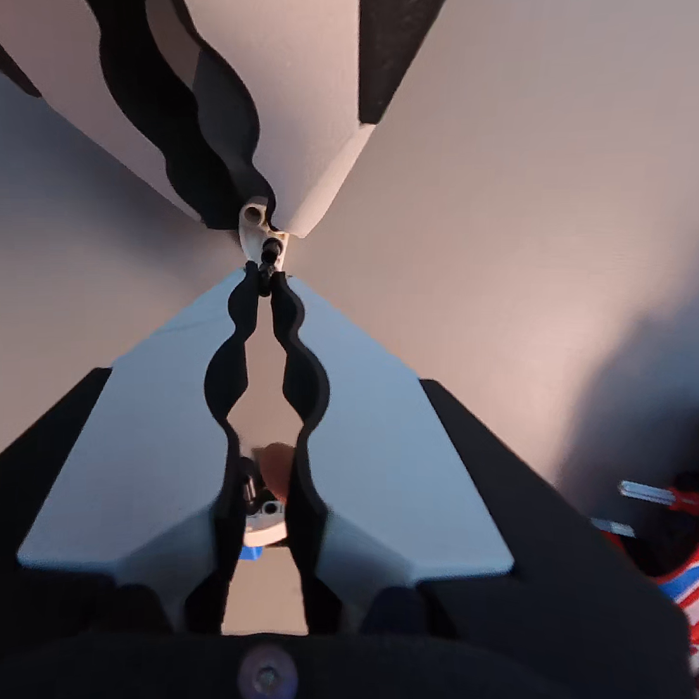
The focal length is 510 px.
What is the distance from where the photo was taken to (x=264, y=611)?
262 millimetres

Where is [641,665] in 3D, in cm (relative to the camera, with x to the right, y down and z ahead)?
(3.0, 3.3, 6.2)

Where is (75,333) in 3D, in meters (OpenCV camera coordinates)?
(-0.103, -0.006, 0.177)

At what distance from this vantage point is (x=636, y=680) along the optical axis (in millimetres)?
61

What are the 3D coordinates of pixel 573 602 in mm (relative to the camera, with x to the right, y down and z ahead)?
(25, 29, 66)

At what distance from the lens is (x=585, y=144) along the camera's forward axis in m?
0.143

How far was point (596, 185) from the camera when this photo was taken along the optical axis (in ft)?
0.488

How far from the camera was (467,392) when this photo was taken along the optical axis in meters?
0.187

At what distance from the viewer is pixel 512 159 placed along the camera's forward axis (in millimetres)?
145

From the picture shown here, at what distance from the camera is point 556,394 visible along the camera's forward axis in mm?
186

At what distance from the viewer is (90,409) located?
81 mm

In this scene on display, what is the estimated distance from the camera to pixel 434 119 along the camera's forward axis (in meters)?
0.139
